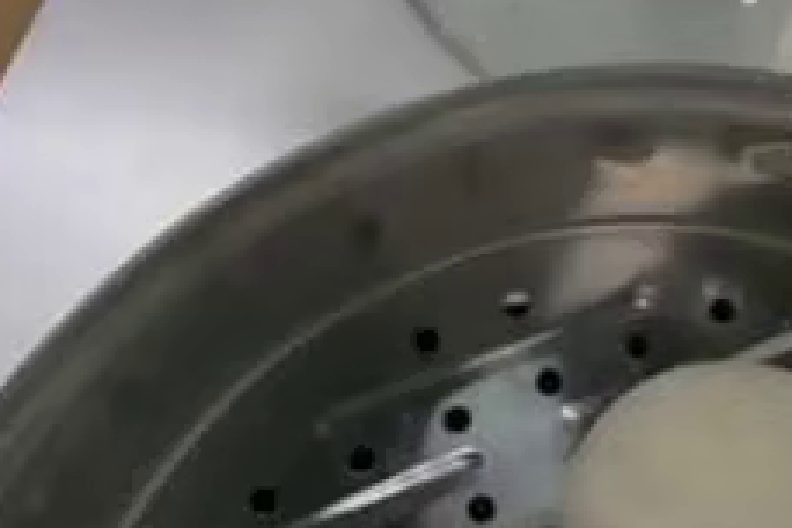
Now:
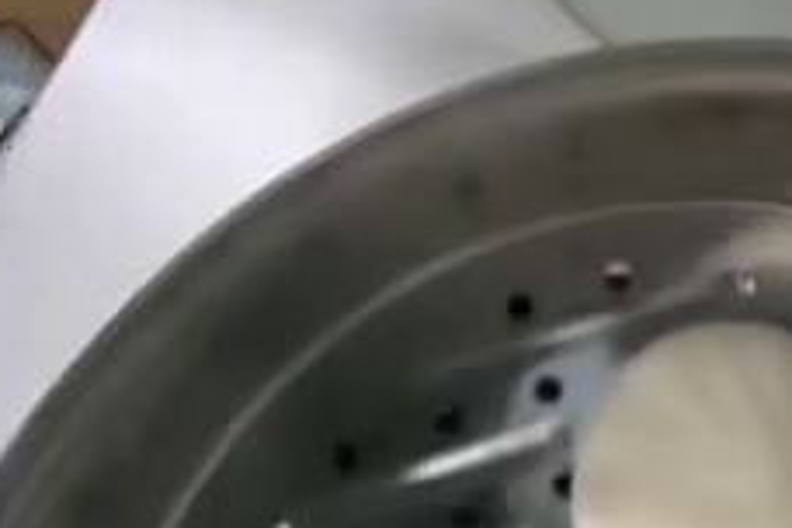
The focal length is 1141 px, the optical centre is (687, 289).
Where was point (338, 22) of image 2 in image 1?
[241, 91]
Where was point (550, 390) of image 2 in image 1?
[459, 420]
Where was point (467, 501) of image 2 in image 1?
out of view
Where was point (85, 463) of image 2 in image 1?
out of view
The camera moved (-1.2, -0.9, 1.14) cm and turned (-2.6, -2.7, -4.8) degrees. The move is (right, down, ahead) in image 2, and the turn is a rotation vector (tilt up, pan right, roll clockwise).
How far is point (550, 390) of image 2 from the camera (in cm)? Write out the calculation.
In image 1: (459, 420)
Lens distortion: small
With the camera's turn undone = (459, 420) rotated by (2.6, 2.7, 4.8) degrees = (507, 350)
Disparity in x = 507 - 550 = -43 px
Pixels from centre = 507 - 687 = -180 px
Depth = (focal length · move right - pixels from centre · move ahead) / disparity = (1141 · (-1.2) - (-180) · 1.14) / (-43) = (-1369.2 - (-205.2)) / (-43) = -1164 / (-43) = 27.1 cm
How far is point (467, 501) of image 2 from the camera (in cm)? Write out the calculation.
In image 1: out of view, so can't triangulate
Depth ≈ 27.0 cm
